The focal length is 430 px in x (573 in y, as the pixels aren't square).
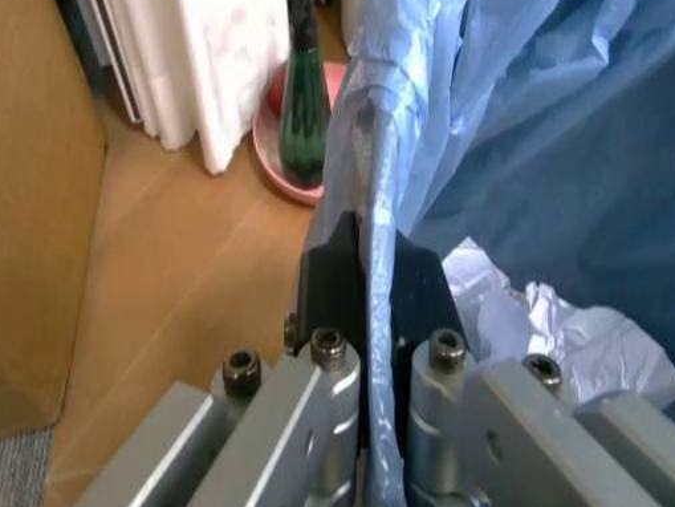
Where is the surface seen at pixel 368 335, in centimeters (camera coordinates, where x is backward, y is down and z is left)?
(-9.7, 1.4, -0.7)

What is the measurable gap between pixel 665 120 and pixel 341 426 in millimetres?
202

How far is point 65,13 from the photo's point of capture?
59.4 centimetres

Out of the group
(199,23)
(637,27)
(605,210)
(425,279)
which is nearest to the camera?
(425,279)

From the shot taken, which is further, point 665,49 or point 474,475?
point 665,49

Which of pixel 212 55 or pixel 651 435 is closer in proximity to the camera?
pixel 651 435

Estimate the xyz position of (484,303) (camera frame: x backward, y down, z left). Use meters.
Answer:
(-0.265, 0.023, -0.089)

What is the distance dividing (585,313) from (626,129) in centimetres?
8.9

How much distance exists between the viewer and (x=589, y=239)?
0.245 m

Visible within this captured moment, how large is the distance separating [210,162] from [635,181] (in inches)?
21.07

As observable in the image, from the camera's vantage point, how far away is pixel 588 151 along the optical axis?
0.718 ft

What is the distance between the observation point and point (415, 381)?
0.089 m

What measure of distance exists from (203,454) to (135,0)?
1.882 ft

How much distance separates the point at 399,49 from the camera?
0.354ft

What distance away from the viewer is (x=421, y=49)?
111 millimetres

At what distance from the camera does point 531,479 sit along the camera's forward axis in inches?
2.74

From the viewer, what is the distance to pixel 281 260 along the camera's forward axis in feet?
1.952

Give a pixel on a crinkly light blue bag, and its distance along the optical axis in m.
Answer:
(568, 116), 0.203 m
